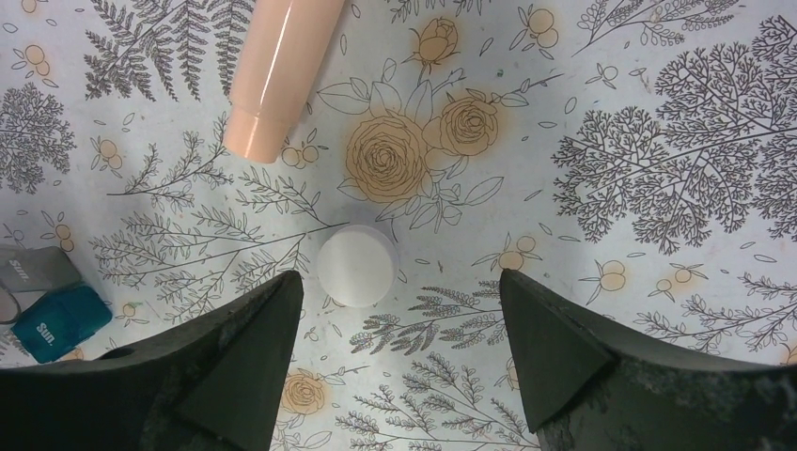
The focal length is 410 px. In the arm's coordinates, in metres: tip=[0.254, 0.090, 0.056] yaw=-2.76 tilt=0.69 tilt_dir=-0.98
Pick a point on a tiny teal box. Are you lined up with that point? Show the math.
Tiny teal box: at (68, 315)
Where the gripper would land if it went straight down: (419, 245)
Error right in the picture ~ -0.191 m
Error up in the picture ~ -0.041 m
Picture right, in the arm's axes = (cos(yaw), sin(yaw)) = (cos(-2.76), sin(-2.76)) = (-0.928, -0.372)
Picture up, in the arm's axes = (-sin(yaw), cos(yaw)) = (0.372, -0.928)
Move = error right * picture right + error up * picture up = -0.191 * (-0.928, -0.372) + (-0.041) * (0.372, -0.928) = (0.162, 0.109) m
Goal = tip + move = (0.254, 0.090) + (0.162, 0.109) = (0.416, 0.199) m
Length of the move = sqrt(0.162**2 + 0.109**2) = 0.195 m
Lined up (within 0.02 m)? 0.195 >= 0.02, so no
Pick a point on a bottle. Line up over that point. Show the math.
Bottle: at (291, 27)
Where the gripper would land if it went straight down: (419, 245)
Error right in the picture ~ -0.046 m
Error up in the picture ~ 0.094 m
Picture right, in the arm's axes = (cos(yaw), sin(yaw)) = (cos(-2.76), sin(-2.76)) = (-0.928, -0.372)
Picture up, in the arm's axes = (-sin(yaw), cos(yaw)) = (0.372, -0.928)
Move = error right * picture right + error up * picture up = -0.046 * (-0.928, -0.372) + 0.094 * (0.372, -0.928) = (0.078, -0.070) m
Goal = tip + move = (0.254, 0.090) + (0.078, -0.070) = (0.332, 0.020) m
Length of the move = sqrt(0.078**2 + (-0.070)**2) = 0.105 m
Lined up to begin with (within 0.02 m)? 0.105 >= 0.02, so no
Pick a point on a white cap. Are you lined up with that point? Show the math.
White cap: at (358, 257)
Where the gripper would land if it went straight down: (419, 245)
Error right in the picture ~ -0.027 m
Error up in the picture ~ -0.004 m
Picture right, in the arm's axes = (cos(yaw), sin(yaw)) = (cos(-2.76), sin(-2.76)) = (-0.928, -0.372)
Picture up, in the arm's axes = (-sin(yaw), cos(yaw)) = (0.372, -0.928)
Move = error right * picture right + error up * picture up = -0.027 * (-0.928, -0.372) + (-0.004) * (0.372, -0.928) = (0.024, 0.014) m
Goal = tip + move = (0.254, 0.090) + (0.024, 0.014) = (0.278, 0.104) m
Length of the move = sqrt(0.024**2 + 0.014**2) = 0.028 m
Lined up (within 0.02 m)? 0.028 >= 0.02, so no
